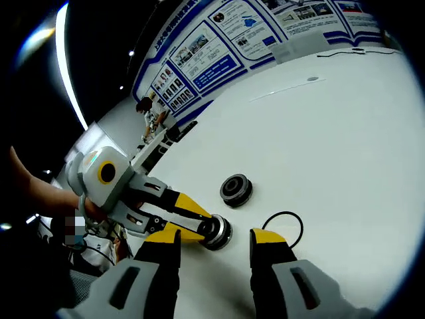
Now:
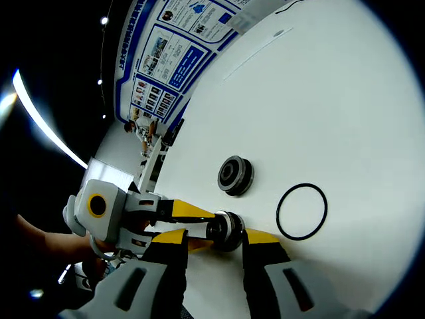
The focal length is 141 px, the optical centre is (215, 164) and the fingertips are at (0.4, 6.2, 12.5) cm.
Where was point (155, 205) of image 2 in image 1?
[160, 191]
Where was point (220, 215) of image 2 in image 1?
[216, 218]
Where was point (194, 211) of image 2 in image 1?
[195, 208]
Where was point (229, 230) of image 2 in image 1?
[220, 233]
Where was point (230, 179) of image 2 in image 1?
[232, 192]
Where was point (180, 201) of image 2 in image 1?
[186, 196]
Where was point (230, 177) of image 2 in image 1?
[233, 190]
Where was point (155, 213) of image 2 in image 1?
[158, 198]
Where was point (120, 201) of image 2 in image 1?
[127, 176]
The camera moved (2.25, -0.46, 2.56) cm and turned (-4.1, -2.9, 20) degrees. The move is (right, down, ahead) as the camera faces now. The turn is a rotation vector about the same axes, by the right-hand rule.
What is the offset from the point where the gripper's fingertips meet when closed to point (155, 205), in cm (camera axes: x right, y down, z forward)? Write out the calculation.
Match in image 1: (160, 191)
Lens distortion: too large to triangulate
Depth by eye ~ 14.9 cm
Right of the camera ~ -7.0 cm
Down from the camera ~ 4.8 cm
From the fingertips = (right, down, depth) - fingertips = (-7.0, 4.8, 14.9) - (0.4, 6.2, 12.5) = (-7.4, -1.4, 2.4) cm
Would closing now pinch that exact spot? no
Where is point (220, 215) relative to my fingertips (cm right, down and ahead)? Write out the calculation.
Match in image 1: (216, 218)
Lens distortion: small
Corrected for the turn = (216, 218) rotated by (4.1, 2.9, -20) degrees = (239, 202)
Disparity in x = 239 - 220 = 19 px
Pixels from centre = 239 - 215 = 24 px
Depth = (focal length * move right - pixels from centre * move ahead) / disparity = (141 * 2.25 - 24 * 2.56) / 19 = (317.25 - 61.44) / 19 = 255.81 / 19 = 13.5 cm
Right of the camera ~ 0.6 cm
Down from the camera ~ 5.2 cm
From the fingertips = (right, down, depth) - fingertips = (0.6, 5.2, 13.5) - (0.4, 6.2, 12.5) = (0.2, -1.0, 1.0) cm
Would closing now pinch that exact spot? maybe
